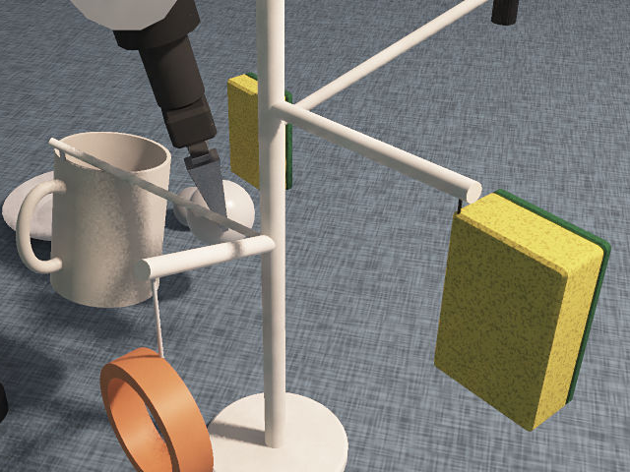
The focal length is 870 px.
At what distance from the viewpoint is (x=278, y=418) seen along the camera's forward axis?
0.71 metres

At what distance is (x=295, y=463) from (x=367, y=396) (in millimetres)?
115

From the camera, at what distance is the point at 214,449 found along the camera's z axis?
725mm

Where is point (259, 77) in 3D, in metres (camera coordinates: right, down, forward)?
(-0.035, -0.100, 0.546)

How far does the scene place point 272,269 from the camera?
24.61 inches

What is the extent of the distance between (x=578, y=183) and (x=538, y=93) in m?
0.27

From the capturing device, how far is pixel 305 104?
568 mm

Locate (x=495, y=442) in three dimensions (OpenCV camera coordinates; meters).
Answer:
(0.156, 0.179, 0.758)

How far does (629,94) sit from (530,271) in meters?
1.02

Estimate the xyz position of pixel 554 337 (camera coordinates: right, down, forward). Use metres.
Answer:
(0.121, 0.051, 0.445)

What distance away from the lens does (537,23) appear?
162.0 centimetres

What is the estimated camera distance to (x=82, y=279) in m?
0.66

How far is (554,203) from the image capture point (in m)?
1.09

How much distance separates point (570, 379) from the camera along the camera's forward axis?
0.48m

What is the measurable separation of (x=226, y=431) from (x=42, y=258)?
0.36 metres

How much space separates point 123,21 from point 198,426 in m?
0.34

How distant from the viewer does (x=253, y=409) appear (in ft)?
2.51
